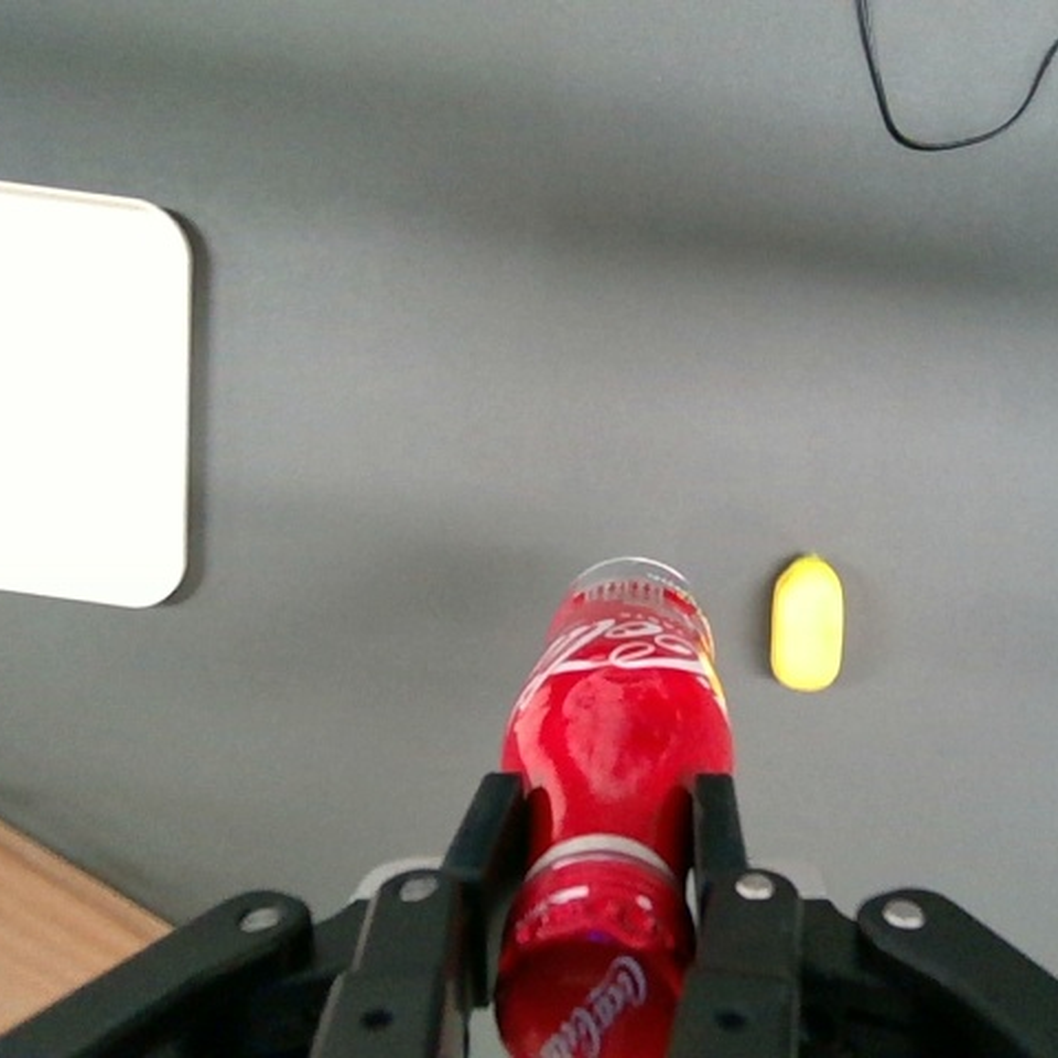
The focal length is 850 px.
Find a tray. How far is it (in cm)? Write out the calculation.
Pixel: (56, 397)
Endpoints: (63, 190), (63, 598)
Size in the image = 598 − 190 = 408 px
True size ≈ 27.2 cm
Depth = focal length × true size ÷ size in the image = 850 × 27.2 ÷ 408 = 56.7 cm
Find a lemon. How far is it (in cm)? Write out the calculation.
Pixel: (805, 624)
Endpoints: (807, 554), (807, 691)
Size in the image = 691 − 554 = 137 px
True size ≈ 8.7 cm
Depth = focal length × true size ÷ size in the image = 850 × 8.7 ÷ 137 = 54.0 cm
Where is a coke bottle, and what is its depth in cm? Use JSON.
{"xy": [613, 730], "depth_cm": 15.1}
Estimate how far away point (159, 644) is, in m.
0.595
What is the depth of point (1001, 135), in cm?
50.9
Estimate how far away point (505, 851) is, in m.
0.130
